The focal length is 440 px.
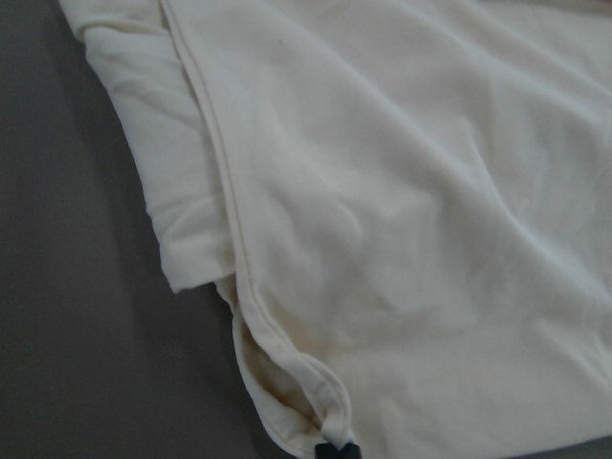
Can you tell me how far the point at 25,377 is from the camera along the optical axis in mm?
154

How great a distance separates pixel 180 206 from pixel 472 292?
0.114m

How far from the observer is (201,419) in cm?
16.0

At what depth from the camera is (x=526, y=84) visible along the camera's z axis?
191 millimetres

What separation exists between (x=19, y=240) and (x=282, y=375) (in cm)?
10.7

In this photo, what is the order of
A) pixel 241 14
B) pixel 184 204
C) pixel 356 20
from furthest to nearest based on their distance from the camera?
1. pixel 356 20
2. pixel 241 14
3. pixel 184 204

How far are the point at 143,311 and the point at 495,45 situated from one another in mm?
184

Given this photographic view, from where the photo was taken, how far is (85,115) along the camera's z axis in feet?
0.564

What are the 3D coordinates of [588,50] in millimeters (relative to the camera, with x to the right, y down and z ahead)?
(127, -82, 198)

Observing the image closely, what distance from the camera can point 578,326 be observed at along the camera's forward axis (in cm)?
18.0

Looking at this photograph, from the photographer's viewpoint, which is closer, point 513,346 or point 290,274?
point 290,274

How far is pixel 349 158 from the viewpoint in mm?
164

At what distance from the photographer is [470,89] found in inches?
7.31

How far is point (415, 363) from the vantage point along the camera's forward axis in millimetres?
166

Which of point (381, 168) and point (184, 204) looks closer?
point (184, 204)

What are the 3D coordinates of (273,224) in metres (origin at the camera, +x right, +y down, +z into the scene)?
(-0.011, -0.003, 0.148)

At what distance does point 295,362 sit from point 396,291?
0.046 meters

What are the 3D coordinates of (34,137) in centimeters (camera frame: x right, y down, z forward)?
(-10.3, -3.6, 16.8)

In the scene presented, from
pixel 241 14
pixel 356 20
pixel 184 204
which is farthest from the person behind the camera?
pixel 356 20

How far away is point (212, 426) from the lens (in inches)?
6.32

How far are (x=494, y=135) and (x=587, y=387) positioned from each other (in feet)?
0.354

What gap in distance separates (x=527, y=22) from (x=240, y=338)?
184 mm

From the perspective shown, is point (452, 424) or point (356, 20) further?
point (356, 20)
